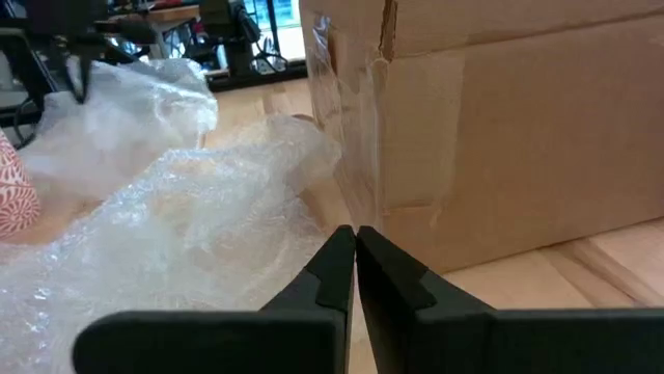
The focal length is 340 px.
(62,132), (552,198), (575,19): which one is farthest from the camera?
(62,132)

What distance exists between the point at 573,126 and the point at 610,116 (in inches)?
0.98

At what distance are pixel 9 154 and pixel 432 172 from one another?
313 mm

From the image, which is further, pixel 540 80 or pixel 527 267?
pixel 527 267

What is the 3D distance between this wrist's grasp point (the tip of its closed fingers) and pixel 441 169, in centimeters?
10.1

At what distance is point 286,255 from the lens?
0.877ft

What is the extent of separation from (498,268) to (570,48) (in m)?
0.15

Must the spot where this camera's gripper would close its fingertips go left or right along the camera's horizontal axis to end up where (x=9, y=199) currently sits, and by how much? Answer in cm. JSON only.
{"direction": "left", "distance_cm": 26.4}

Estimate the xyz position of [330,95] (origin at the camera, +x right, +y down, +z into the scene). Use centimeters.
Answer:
(-0.2, -7.5, 27.3)

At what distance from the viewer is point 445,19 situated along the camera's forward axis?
5.72 inches

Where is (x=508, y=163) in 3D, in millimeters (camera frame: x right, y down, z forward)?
(105, -15, 200)

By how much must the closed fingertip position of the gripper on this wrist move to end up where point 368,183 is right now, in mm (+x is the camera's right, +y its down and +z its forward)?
(12, -22, 104)

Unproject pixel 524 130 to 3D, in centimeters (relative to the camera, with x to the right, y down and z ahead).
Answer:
(10.8, -3.3, 18.9)

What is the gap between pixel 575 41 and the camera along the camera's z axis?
165 mm

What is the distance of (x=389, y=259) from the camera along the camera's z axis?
80mm

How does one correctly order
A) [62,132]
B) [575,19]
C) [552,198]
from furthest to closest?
[62,132] > [552,198] > [575,19]

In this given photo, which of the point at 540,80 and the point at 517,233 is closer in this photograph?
the point at 540,80

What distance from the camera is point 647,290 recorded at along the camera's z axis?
0.732 ft

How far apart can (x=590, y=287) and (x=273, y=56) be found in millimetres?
623

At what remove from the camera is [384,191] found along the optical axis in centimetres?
19.3

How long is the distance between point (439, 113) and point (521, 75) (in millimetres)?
46

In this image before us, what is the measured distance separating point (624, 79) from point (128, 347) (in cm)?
24.9

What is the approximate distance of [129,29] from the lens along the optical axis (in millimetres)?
404

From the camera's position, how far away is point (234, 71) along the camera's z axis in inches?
25.23

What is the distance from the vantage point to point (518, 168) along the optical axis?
0.20 metres

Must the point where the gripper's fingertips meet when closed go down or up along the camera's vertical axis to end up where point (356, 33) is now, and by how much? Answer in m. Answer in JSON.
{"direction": "up", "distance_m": 0.100}
